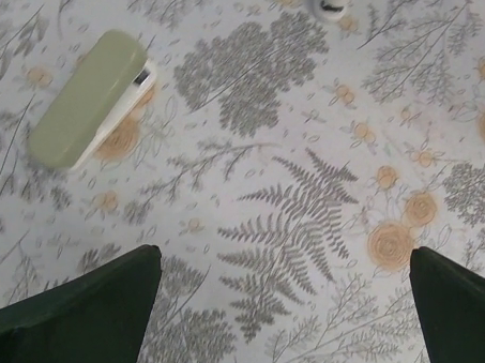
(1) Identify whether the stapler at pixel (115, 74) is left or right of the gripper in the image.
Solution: My answer: left.
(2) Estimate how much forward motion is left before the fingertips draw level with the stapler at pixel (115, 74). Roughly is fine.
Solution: The stapler at pixel (115, 74): 6 in.
